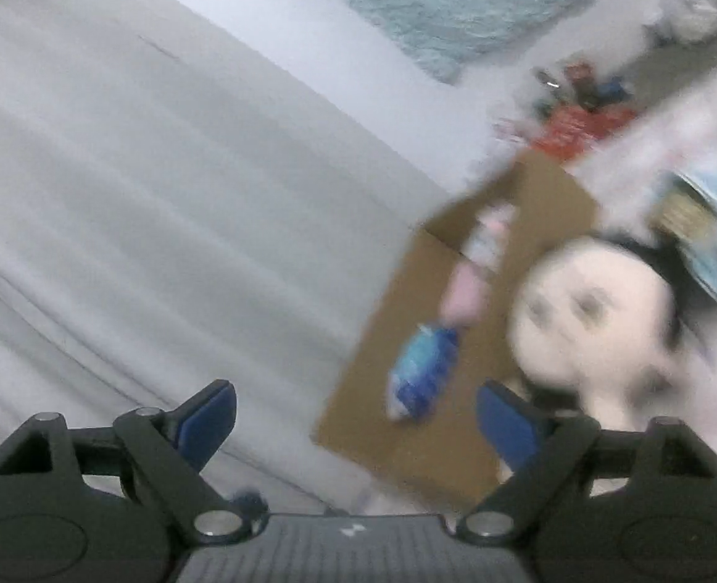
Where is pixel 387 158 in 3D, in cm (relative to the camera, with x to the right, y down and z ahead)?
(10.4, -47.3, 159.1)

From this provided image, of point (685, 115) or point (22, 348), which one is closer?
point (685, 115)

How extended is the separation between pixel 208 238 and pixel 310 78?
0.71 meters

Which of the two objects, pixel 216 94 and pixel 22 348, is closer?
pixel 22 348

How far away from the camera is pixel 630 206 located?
1.482ft

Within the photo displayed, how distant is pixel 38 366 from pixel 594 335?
4.586 feet

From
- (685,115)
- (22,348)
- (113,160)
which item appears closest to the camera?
(685,115)

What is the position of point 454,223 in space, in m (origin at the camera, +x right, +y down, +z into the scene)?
(0.142, -0.101, 0.668)

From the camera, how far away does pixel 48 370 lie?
112.3 centimetres

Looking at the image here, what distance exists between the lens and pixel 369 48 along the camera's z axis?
170.1 cm

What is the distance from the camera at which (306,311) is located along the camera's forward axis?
1.47 meters

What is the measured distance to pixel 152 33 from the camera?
154.9 cm

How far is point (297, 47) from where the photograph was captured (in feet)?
5.21

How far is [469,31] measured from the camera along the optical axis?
1579mm

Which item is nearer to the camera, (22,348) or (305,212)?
(22,348)

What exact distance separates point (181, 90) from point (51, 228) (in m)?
0.71

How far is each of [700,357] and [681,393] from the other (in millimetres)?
34

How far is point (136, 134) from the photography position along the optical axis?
1418mm

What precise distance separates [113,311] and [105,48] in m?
1.08

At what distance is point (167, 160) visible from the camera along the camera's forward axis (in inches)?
56.64

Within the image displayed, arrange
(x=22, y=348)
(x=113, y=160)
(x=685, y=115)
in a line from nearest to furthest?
(x=685, y=115) < (x=22, y=348) < (x=113, y=160)

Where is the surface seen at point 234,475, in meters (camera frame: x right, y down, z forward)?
(-0.358, 0.531, 1.220)

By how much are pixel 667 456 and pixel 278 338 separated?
1382 mm
